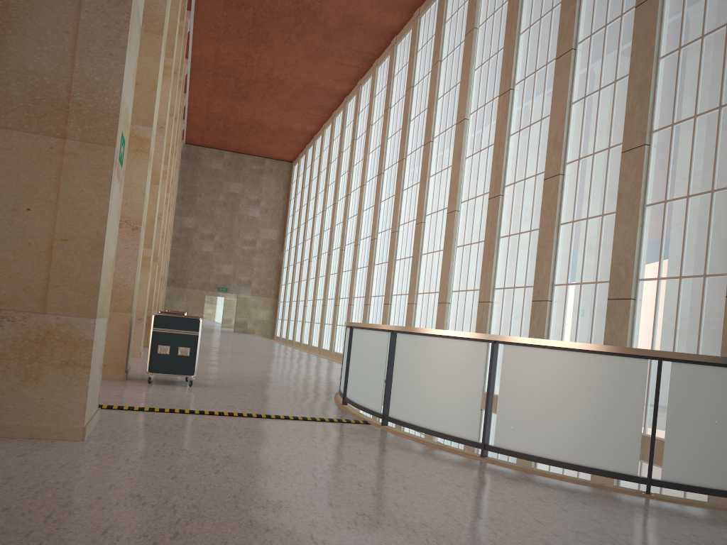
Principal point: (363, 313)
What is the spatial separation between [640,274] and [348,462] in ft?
30.7

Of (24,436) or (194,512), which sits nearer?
(194,512)

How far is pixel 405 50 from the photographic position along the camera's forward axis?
32138 mm

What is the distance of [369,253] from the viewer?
3381cm

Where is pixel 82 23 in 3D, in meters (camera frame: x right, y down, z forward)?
(-3.31, -3.42, 7.41)

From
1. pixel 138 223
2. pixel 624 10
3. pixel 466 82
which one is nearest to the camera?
pixel 138 223

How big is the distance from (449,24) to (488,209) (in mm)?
10384

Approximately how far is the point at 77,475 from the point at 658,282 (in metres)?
12.0

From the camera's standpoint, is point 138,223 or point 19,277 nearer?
point 19,277

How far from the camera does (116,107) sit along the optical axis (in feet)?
24.7

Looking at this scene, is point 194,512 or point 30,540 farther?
point 194,512

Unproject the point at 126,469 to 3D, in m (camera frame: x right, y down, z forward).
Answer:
(-2.40, 1.57, 6.35)

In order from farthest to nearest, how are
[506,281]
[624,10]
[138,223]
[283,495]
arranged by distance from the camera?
[506,281] > [624,10] > [138,223] > [283,495]

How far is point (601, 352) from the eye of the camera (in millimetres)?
7979

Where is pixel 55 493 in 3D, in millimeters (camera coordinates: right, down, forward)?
(-2620, 1528, 5335)

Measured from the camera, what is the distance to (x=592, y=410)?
26.3 ft

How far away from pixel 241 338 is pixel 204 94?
1796 cm

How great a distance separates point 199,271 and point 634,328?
51.0 metres

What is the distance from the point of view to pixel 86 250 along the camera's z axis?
7.44 metres

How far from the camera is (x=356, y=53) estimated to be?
36.1 metres

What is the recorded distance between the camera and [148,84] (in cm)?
1385

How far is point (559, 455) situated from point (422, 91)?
24007 millimetres

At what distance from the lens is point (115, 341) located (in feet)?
44.9
